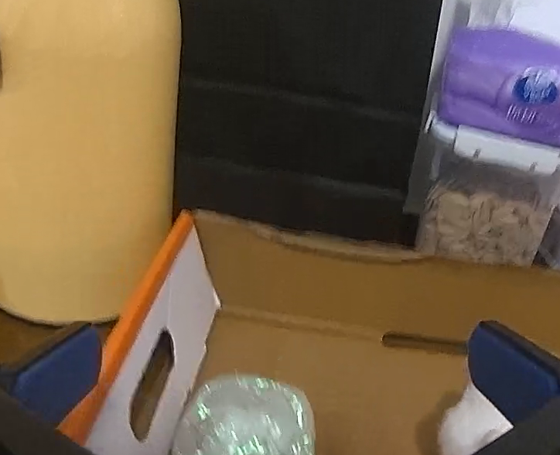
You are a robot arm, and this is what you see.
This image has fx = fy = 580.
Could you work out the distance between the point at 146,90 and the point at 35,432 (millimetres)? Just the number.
261

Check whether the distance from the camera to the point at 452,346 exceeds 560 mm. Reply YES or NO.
NO.

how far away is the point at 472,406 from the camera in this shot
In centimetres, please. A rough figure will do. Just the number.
26

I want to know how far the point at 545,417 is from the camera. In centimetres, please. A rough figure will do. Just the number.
8

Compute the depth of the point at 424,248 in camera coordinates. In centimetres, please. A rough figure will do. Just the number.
45

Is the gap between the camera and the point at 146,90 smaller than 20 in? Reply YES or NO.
YES.

